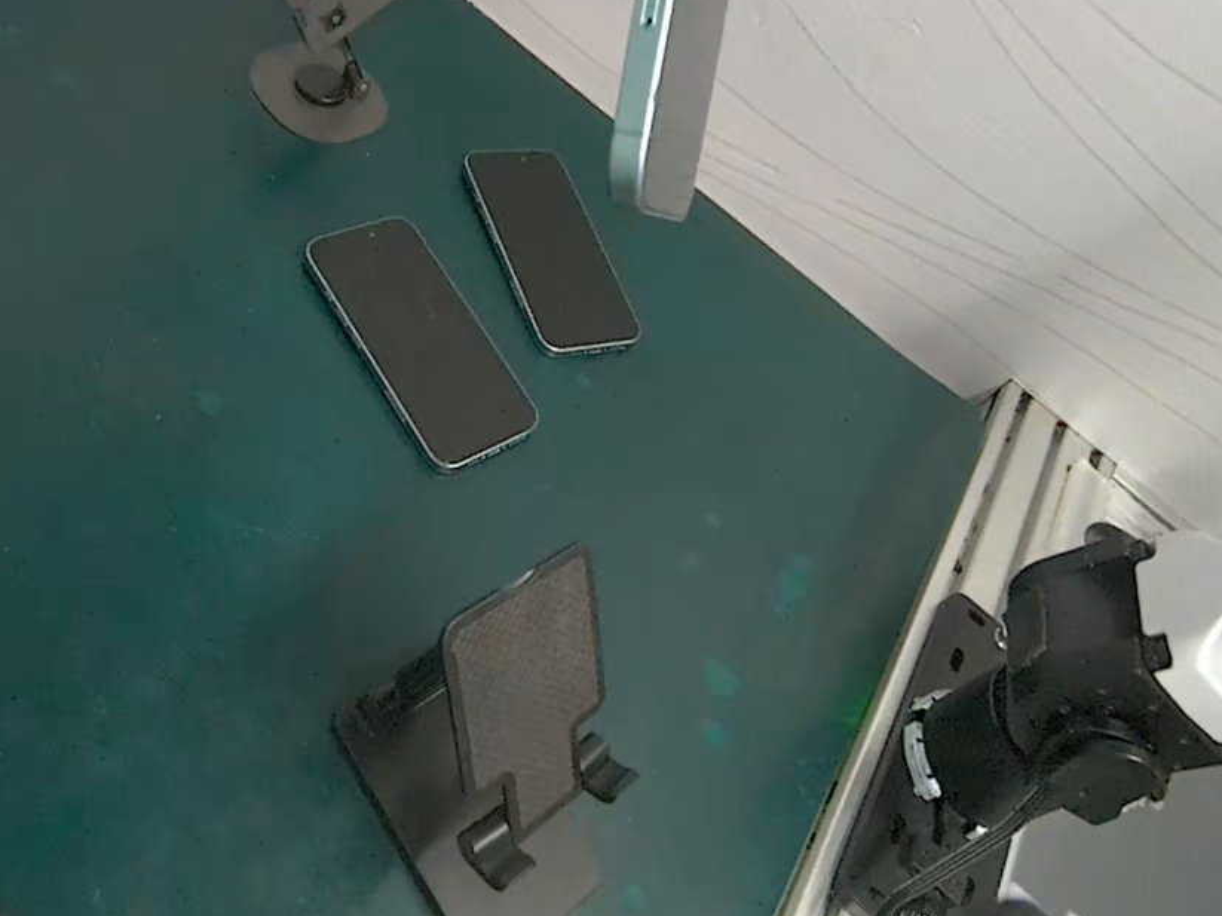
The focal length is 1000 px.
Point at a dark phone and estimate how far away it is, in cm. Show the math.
Location: (395, 300)
Endpoints: (347, 230), (494, 451)
Span in pixels = √((494 − 347)² + (451 − 230)²) = 265 px
Physical span ≈ 14.4 cm
Depth = focal length × physical span / span in pixels = 1000 × 14.4 / 265 = 54.3 cm
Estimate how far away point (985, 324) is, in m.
0.698
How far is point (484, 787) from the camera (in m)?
0.338
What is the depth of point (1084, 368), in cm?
67.5
